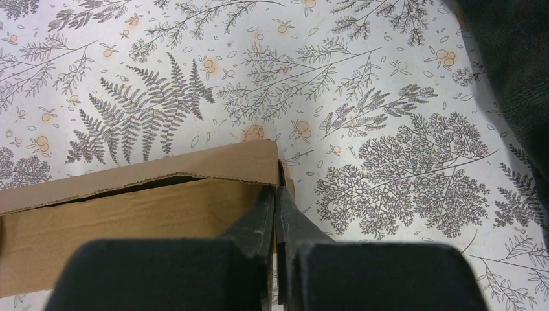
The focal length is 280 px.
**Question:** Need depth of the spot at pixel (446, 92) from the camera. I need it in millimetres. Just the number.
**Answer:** 247

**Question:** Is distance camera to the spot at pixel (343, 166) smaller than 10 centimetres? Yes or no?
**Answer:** No

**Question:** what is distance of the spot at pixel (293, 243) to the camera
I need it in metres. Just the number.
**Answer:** 0.076

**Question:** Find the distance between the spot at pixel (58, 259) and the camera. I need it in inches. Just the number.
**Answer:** 6.4

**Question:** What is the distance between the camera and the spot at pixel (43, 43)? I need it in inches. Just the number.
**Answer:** 11.3

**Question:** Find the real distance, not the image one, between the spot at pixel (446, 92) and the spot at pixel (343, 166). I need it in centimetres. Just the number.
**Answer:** 11.3

